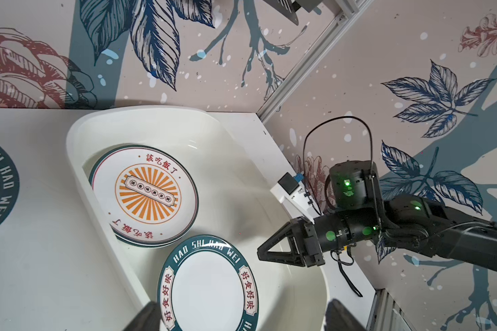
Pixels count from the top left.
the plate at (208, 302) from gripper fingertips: 12.7 in
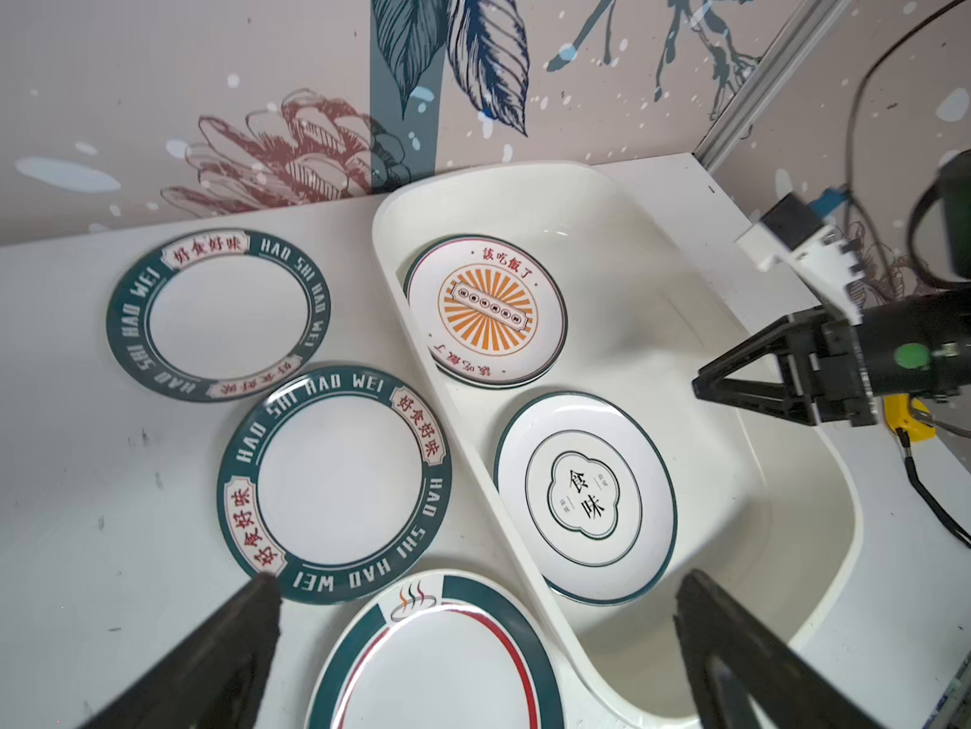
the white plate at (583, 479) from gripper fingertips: 12.7 in
